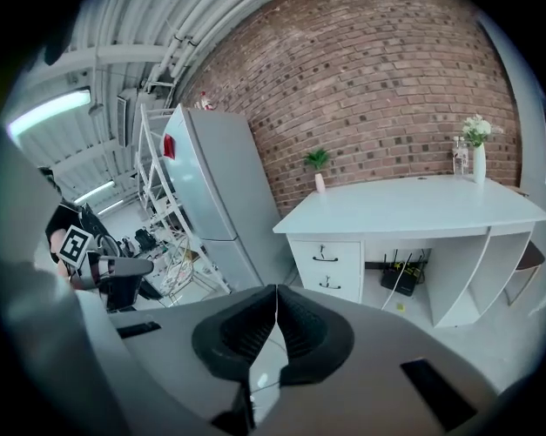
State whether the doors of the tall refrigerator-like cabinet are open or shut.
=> The doors of the tall cabinet are shut.
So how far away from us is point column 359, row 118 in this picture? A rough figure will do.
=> Roughly 63 centimeters.
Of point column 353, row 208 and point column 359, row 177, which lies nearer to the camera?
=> Point column 353, row 208.
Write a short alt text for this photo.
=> A wide-angle view past a gripper's dark fingers shows a white desk and a tall pale fridge against a brick wall.
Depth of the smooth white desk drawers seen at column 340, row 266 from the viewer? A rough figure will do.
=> Roughly 52 centimeters.
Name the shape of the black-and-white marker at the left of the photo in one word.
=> Square
